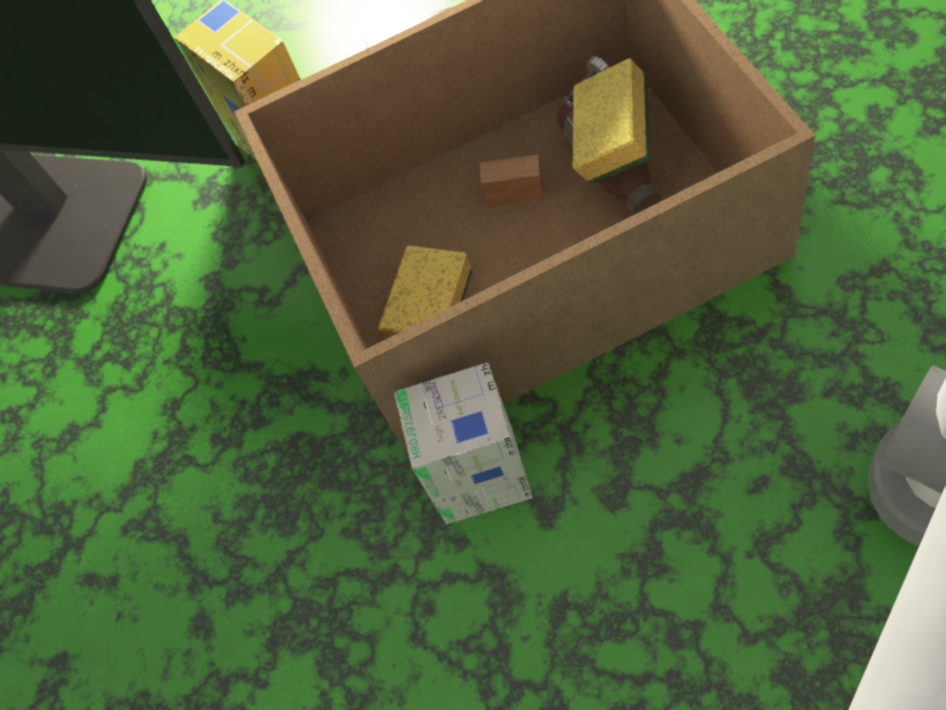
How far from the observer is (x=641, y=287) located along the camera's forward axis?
865 mm

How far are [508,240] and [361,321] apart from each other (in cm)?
16.4

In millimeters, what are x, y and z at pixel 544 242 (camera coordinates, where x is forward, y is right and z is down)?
(996, 70, -109)

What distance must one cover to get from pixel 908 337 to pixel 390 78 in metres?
0.521

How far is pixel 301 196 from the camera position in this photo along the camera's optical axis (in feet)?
3.374

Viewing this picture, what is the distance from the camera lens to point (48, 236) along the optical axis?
1.107 meters

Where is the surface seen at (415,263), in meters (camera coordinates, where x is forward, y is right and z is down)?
(0.972, -0.055, -0.087)

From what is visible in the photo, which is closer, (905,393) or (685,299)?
(905,393)

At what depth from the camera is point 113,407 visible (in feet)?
3.279

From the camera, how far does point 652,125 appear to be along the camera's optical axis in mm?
1039

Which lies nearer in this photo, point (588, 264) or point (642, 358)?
point (588, 264)

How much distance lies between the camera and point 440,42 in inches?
37.31

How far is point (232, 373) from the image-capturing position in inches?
39.08

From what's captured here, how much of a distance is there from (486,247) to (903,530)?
0.455m

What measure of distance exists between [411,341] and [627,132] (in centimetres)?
29.3

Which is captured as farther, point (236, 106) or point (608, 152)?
point (236, 106)

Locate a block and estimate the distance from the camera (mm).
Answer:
(512, 180), 994 mm

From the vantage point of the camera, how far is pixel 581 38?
102.3cm
